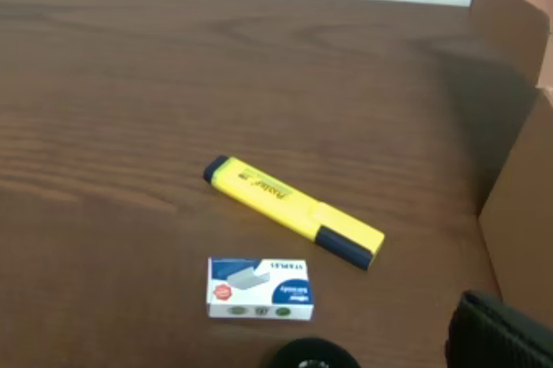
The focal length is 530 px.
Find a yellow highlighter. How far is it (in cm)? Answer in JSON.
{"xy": [322, 225], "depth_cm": 30.6}
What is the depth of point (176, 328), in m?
0.27
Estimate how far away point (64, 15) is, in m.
0.54
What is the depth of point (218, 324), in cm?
26.9
